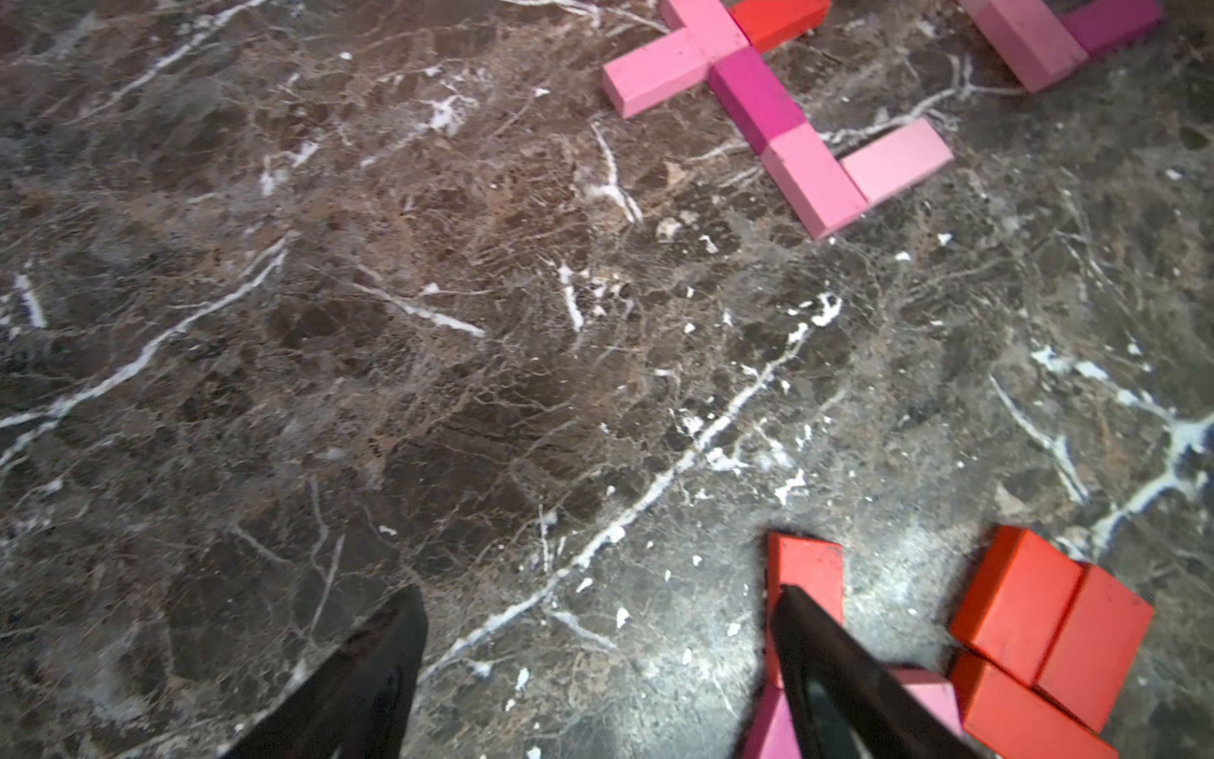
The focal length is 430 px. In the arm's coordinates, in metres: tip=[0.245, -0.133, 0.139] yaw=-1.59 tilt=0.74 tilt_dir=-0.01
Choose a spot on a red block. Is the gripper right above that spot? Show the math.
Red block: at (1026, 580)
Where the gripper would land: (599, 544)
Gap right in the image: about 0.199 m
Gap up in the image: about -0.013 m
Image right, in the arm's axes = (cos(yaw), sin(yaw)) = (cos(-1.59), sin(-1.59)) = (-0.019, -1.000)
Image up, in the arm's axes = (-sin(yaw), cos(yaw)) = (1.000, -0.019)
Move = gap right * image right + gap up * image up = 0.199 * (-0.019, -1.000) + (-0.013) * (1.000, -0.019) = (-0.017, -0.199) m
Goal = tip + move = (0.245, -0.133) + (-0.017, -0.199) = (0.228, -0.332) m
Length of the move = sqrt((-0.017)^2 + (-0.199)^2) = 0.200 m
Lined up (within 0.02 m)? 0.200 >= 0.02, so no
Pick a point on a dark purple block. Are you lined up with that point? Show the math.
Dark purple block: at (752, 96)
Where the gripper would land: (599, 544)
Gap right in the image: about 0.093 m
Gap up in the image: about 0.240 m
Image right, in the arm's axes = (cos(yaw), sin(yaw)) = (cos(-1.59), sin(-1.59)) = (-0.019, -1.000)
Image up, in the arm's axes = (-sin(yaw), cos(yaw)) = (1.000, -0.019)
Move = gap right * image right + gap up * image up = 0.093 * (-0.019, -1.000) + 0.240 * (1.000, -0.019) = (0.238, -0.098) m
Goal = tip + move = (0.245, -0.133) + (0.238, -0.098) = (0.483, -0.231) m
Length of the move = sqrt(0.238^2 + (-0.098)^2) = 0.257 m
Lined up (within 0.02 m)? 0.257 >= 0.02, so no
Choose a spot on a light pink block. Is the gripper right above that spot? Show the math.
Light pink block: at (900, 159)
Where the gripper would land: (599, 544)
Gap right in the image: about 0.175 m
Gap up in the image: about 0.198 m
Image right, in the arm's axes = (cos(yaw), sin(yaw)) = (cos(-1.59), sin(-1.59)) = (-0.019, -1.000)
Image up, in the arm's axes = (-sin(yaw), cos(yaw)) = (1.000, -0.019)
Move = gap right * image right + gap up * image up = 0.175 * (-0.019, -1.000) + 0.198 * (1.000, -0.019) = (0.195, -0.179) m
Goal = tip + move = (0.245, -0.133) + (0.195, -0.179) = (0.440, -0.312) m
Length of the move = sqrt(0.195^2 + (-0.179)^2) = 0.265 m
Lined up (within 0.02 m)? 0.265 >= 0.02, so no
